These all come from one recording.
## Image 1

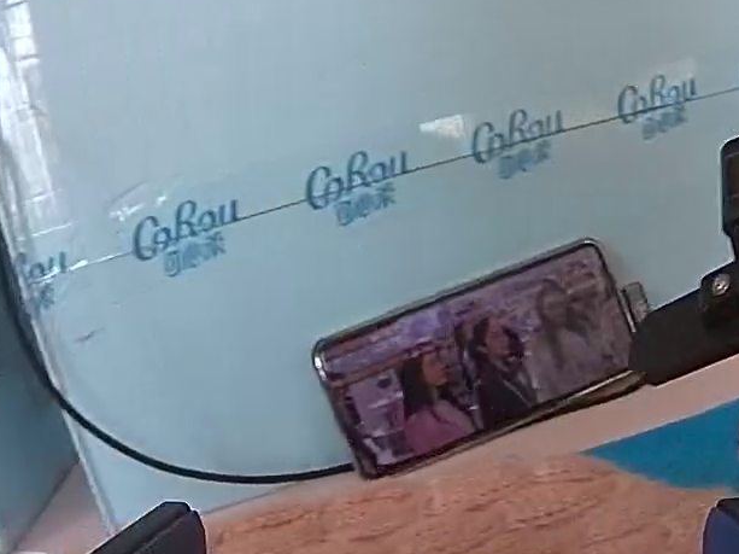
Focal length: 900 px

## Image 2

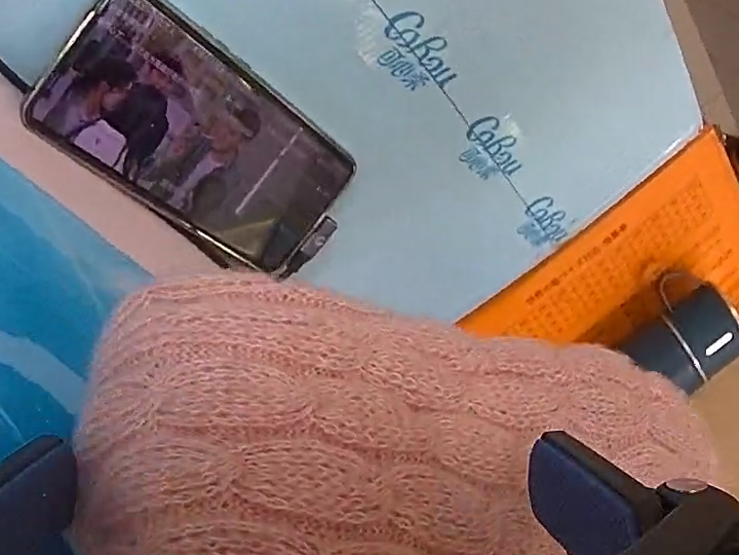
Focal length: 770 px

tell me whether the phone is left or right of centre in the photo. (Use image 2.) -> Left.
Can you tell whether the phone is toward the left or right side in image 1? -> Right.
